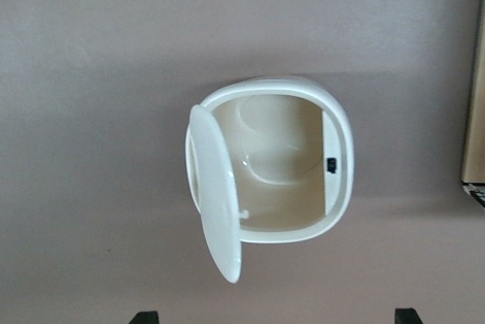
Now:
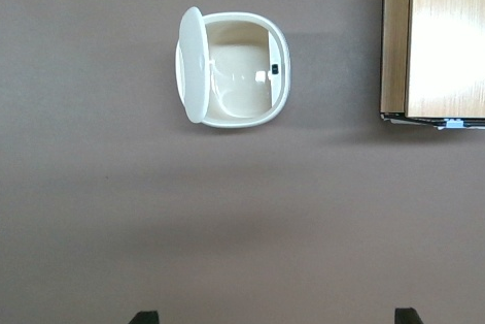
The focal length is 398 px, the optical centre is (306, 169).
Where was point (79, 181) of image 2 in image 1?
[76, 253]
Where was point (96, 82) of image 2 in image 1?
[86, 136]
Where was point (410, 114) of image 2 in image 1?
out of view
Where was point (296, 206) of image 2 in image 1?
[343, 288]
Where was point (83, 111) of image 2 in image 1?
[74, 172]
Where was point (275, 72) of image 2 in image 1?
[332, 170]
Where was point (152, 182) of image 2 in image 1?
[165, 256]
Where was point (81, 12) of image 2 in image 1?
[60, 45]
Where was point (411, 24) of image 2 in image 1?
out of view
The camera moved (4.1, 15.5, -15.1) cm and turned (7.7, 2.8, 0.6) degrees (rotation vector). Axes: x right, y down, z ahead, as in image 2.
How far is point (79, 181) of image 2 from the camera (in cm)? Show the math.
In image 1: (76, 253)
Lens distortion: small
Corrected for the turn = (76, 253) rotated by (-7.7, -2.8, -0.6) degrees = (41, 317)
Parallax in y = 317 - 181 = 136 px
Pixels from centre = 317 - 169 = 148 px
Depth = (focal length · move down - pixels from centre · move ahead) / parallax = (398 · 15.5 - 148 · (-15.1)) / 136 = (6169 - (-2234.8)) / 136 = 8403.8 / 136 = 61.8 cm
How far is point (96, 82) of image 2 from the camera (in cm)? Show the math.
In image 1: (86, 136)
Lens distortion: small
Corrected for the turn = (86, 136) rotated by (-7.7, -2.8, -0.6) degrees = (60, 192)
Parallax in y = 192 - 82 = 110 px
Pixels from centre = 192 - 169 = 23 px
Depth = (focal length · move down - pixels from centre · move ahead) / parallax = (398 · 15.5 - 23 · (-15.1)) / 110 = (6169 - (-347.3)) / 110 = 6516.3 / 110 = 59.2 cm
